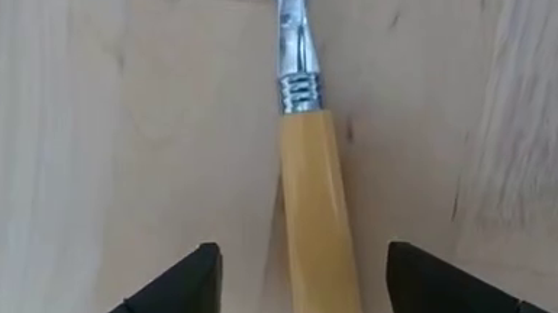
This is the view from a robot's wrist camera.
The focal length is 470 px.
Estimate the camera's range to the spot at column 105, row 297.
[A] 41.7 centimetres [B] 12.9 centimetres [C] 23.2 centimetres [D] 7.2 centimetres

B

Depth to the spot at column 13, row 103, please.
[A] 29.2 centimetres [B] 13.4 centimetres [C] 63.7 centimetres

B

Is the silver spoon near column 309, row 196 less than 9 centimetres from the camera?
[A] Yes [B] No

B

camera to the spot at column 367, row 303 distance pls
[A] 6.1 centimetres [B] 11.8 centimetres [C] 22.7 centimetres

B

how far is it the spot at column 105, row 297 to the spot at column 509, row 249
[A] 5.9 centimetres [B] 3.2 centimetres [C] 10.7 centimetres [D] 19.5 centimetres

C

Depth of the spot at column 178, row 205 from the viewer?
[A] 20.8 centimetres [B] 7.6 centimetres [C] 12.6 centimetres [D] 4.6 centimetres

C

